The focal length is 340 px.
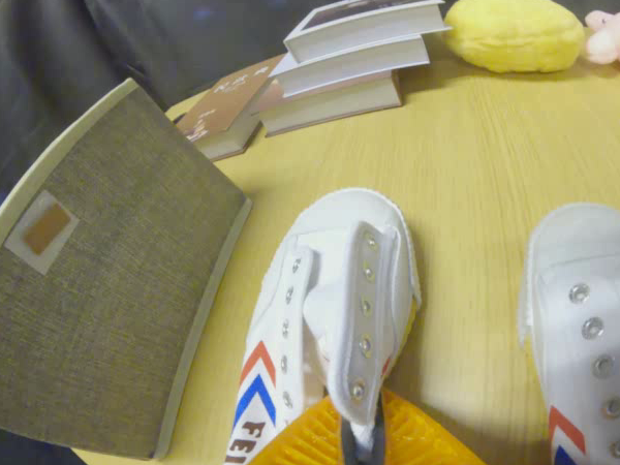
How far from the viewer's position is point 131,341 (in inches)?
7.91

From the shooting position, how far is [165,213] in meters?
0.238

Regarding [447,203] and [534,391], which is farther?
[447,203]

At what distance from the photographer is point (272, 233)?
0.287 meters

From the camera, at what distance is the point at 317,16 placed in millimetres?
384

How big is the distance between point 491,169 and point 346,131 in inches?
6.17

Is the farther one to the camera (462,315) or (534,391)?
(462,315)

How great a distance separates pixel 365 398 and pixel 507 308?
0.110m

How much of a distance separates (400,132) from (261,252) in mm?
175

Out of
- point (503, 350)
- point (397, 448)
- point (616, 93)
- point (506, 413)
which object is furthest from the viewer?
point (616, 93)

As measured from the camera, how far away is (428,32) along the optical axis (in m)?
0.271

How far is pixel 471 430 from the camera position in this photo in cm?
13.0

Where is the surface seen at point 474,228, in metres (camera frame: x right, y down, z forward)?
(0.107, -0.004, 0.204)

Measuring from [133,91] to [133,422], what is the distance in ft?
0.880

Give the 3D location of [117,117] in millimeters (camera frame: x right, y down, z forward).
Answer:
(-135, -92, 193)

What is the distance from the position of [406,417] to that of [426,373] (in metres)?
0.064

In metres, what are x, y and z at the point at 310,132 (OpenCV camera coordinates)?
(-0.003, -0.125, 0.357)

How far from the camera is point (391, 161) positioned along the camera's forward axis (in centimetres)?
27.6

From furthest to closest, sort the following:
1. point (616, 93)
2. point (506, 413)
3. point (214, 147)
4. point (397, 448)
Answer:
point (214, 147) → point (616, 93) → point (506, 413) → point (397, 448)

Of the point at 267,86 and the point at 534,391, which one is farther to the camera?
the point at 267,86

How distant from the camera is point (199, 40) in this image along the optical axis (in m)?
0.730

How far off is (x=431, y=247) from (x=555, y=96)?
0.756 ft

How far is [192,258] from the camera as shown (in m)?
0.263
